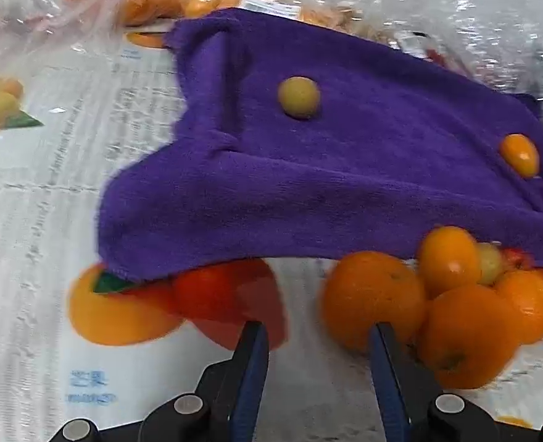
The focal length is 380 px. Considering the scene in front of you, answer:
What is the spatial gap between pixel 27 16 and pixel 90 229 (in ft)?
0.66

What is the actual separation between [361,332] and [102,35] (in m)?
0.29

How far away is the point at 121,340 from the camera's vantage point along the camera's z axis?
0.392 feet

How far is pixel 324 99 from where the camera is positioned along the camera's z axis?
269 millimetres

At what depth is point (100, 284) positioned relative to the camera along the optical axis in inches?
5.17

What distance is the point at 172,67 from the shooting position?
0.26m

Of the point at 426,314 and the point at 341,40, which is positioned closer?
the point at 426,314

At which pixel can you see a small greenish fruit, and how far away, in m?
[298,97], 0.226 m

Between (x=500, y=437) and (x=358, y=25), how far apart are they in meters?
0.39

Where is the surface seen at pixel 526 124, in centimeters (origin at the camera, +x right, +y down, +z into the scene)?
(26.9, -10.7, 33.0)

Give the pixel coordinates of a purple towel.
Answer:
(356, 164)

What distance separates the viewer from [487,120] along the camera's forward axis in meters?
0.34

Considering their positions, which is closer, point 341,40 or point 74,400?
point 74,400

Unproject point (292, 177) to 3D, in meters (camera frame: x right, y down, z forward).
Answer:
(0.008, -0.017, 0.146)

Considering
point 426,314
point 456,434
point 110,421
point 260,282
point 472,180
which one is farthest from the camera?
point 472,180

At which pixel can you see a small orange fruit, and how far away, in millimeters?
[521, 154], 270 millimeters

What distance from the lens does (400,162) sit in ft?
0.77

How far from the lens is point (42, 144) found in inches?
6.86

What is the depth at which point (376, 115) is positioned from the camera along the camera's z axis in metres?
0.27

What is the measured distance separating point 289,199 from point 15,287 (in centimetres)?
11.4
